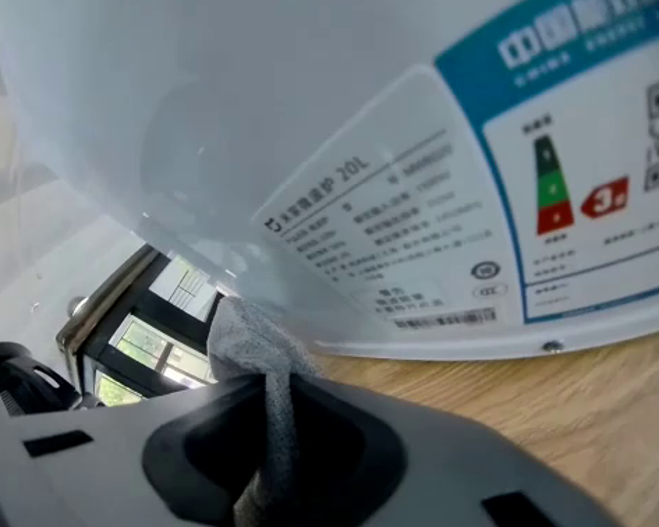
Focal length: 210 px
Question: Does the spot at column 121, row 307 lie beyond 0.18 metres of the camera? Answer yes or no.
Answer: yes

Question: Does the spot at column 116, row 297 lie beyond 0.51 metres of the camera? Answer yes or no.
Answer: no

Question: Does the spot at column 133, row 379 lie beyond 0.1 metres of the camera? Answer yes or no.
Answer: yes

Question: Does the spot at column 144, row 391 lie beyond 0.1 metres of the camera? Answer yes or no.
Answer: yes

Question: Does the spot at column 133, row 278 lie beyond 0.7 metres of the camera? Answer yes or no.
Answer: no

Question: Does the spot at column 206, row 331 lie beyond 0.31 metres of the camera? Answer yes or no.
Answer: yes

Question: What's the range from the camera to the spot at column 107, row 360?
Answer: approx. 0.202 metres

